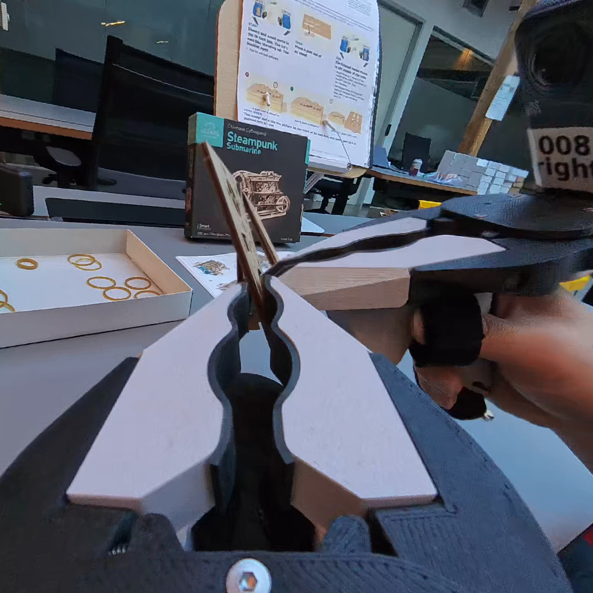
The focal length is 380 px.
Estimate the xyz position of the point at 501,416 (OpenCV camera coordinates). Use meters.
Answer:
(0.188, 0.115, 0.373)

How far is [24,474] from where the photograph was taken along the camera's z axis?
2.43 inches

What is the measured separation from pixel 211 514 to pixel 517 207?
0.679 ft

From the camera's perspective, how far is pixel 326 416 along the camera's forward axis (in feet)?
0.258

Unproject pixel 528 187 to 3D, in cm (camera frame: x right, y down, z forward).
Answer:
(289.9, -135.5, 528.6)

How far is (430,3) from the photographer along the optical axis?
5161 millimetres

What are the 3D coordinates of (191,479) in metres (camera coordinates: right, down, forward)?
(-0.019, 0.033, 0.064)

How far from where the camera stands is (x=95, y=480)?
0.203ft

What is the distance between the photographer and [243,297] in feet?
0.393

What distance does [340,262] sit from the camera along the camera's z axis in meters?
0.156

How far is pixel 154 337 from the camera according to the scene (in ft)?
1.087

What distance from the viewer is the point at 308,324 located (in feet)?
0.352

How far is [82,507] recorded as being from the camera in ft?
0.191

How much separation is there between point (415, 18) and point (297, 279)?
6303 millimetres

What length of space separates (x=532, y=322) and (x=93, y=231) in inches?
17.23
